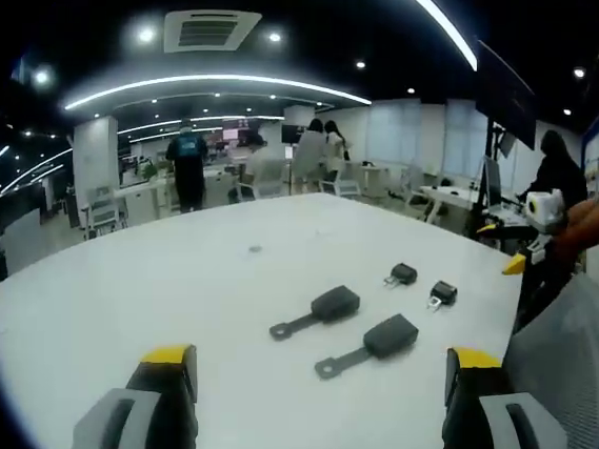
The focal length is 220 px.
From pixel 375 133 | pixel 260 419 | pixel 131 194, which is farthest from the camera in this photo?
pixel 375 133

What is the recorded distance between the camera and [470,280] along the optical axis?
1.381ft

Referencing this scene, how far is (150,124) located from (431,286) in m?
6.721

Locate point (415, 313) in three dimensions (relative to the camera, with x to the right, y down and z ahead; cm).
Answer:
(20.6, 15.8, 33.5)

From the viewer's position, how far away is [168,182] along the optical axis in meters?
2.916

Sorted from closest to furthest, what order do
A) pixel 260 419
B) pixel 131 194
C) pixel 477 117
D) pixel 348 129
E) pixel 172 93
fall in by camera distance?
1. pixel 260 419
2. pixel 131 194
3. pixel 477 117
4. pixel 172 93
5. pixel 348 129

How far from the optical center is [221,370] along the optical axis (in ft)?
0.774

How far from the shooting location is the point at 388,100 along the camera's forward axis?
15.484ft

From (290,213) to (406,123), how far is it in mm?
4927

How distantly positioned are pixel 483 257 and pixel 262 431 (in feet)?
2.483

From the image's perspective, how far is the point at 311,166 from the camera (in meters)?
3.765

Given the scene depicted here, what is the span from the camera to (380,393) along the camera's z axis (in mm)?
198

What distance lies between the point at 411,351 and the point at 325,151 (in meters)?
3.820

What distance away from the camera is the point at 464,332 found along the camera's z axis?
0.269m

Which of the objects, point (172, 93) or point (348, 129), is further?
point (348, 129)

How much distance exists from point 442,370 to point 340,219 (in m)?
0.697

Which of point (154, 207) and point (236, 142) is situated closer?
point (154, 207)

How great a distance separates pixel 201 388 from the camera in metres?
0.204

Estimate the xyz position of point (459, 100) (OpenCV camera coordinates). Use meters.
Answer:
(3.179, -2.688, 3.165)

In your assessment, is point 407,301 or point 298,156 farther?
point 298,156

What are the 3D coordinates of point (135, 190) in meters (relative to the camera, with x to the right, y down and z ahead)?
(-2.454, -0.557, 2.629)

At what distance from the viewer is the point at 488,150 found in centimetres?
67.7

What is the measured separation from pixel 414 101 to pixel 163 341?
5690 mm
